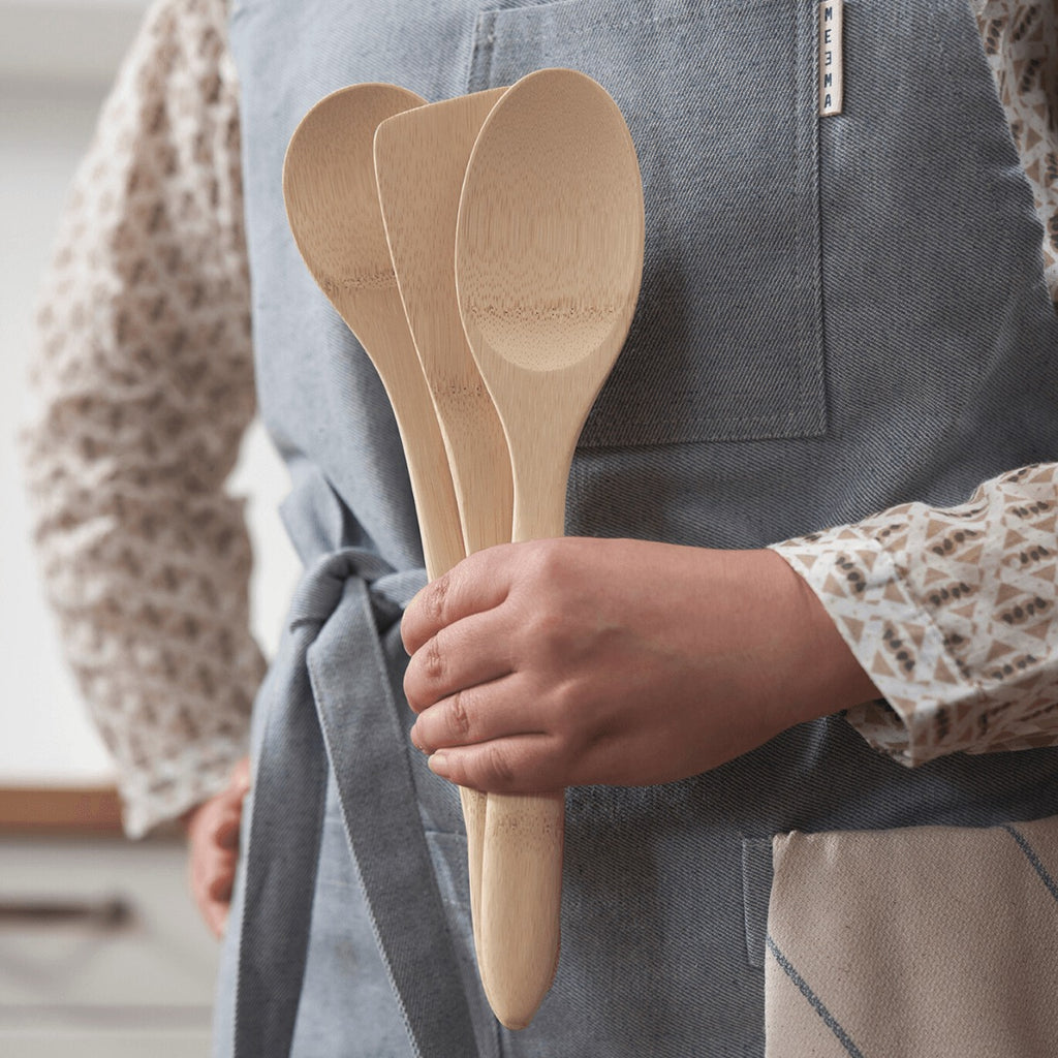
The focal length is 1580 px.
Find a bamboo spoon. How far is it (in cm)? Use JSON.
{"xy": [545, 403], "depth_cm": 49.4}
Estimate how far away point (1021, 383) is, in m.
0.54
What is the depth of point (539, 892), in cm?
48.0
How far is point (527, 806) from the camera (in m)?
0.49
